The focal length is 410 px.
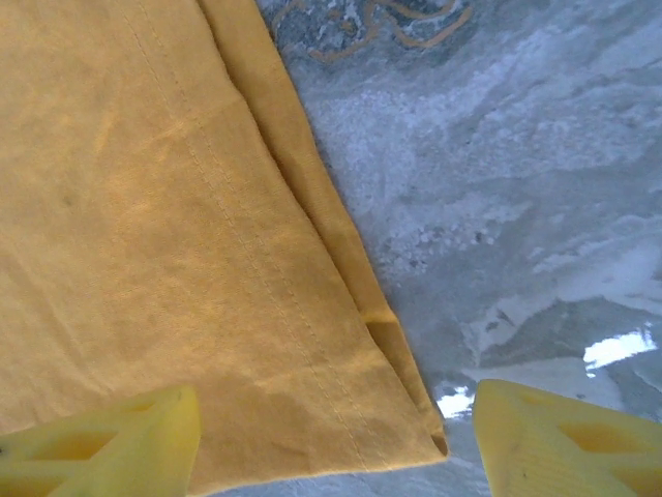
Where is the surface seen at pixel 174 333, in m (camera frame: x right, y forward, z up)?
(-0.051, 0.130, -0.027)

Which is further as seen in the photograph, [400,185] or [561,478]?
[400,185]

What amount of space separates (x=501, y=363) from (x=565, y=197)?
43 millimetres

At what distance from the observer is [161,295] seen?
0.128 m

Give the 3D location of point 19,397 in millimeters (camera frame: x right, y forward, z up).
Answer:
(-125, 160, -59)

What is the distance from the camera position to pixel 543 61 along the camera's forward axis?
0.086 m

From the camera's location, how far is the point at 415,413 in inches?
4.29

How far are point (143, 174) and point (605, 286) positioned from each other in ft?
0.416

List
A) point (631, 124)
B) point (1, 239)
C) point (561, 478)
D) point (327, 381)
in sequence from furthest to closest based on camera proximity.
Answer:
point (1, 239) → point (327, 381) → point (631, 124) → point (561, 478)

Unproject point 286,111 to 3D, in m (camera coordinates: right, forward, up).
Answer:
(-0.012, 0.104, 0.036)

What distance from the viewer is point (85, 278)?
0.449ft

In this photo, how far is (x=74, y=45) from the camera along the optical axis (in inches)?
4.73

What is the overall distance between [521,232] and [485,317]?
0.023 m

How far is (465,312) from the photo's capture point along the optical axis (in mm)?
102

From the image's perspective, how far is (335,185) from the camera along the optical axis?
10.6 centimetres

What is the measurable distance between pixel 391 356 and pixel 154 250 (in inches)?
3.10

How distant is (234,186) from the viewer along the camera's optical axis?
0.112 meters

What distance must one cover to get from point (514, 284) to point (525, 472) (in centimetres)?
4.2

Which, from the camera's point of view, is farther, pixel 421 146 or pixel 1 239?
pixel 1 239

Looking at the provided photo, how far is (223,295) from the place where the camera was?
4.73 inches

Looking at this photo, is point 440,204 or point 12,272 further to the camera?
point 12,272

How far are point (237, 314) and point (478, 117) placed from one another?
0.084m

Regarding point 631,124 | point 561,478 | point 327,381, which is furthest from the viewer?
point 327,381
